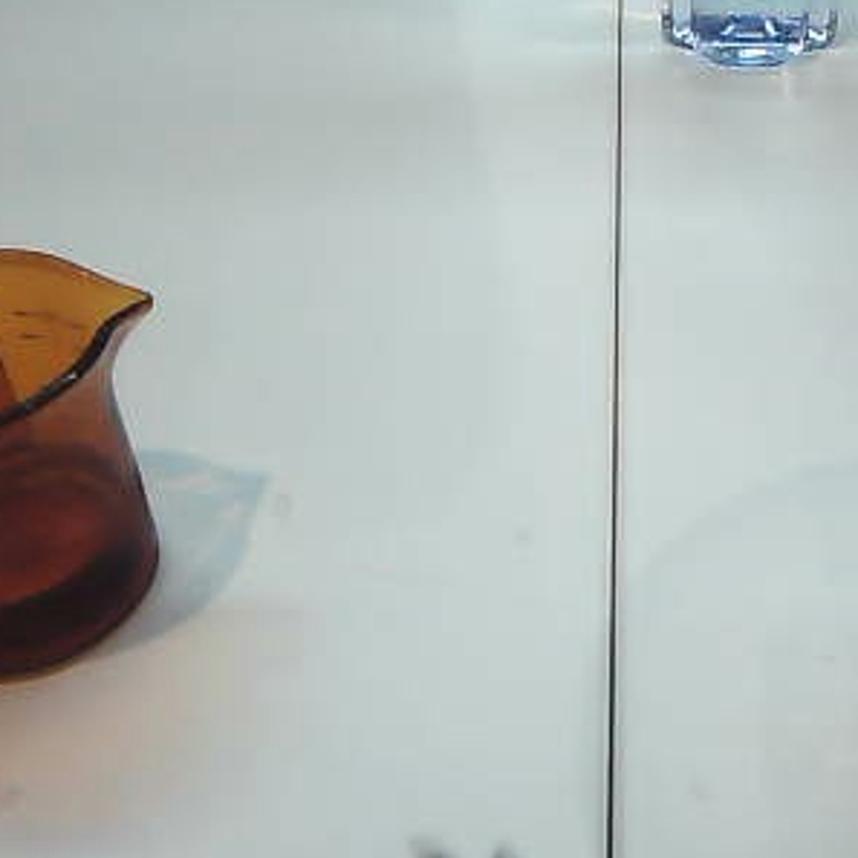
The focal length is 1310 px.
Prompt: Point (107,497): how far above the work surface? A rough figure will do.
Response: 3 cm

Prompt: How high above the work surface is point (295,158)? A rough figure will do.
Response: 0 cm

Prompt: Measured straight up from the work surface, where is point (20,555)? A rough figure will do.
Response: 3 cm

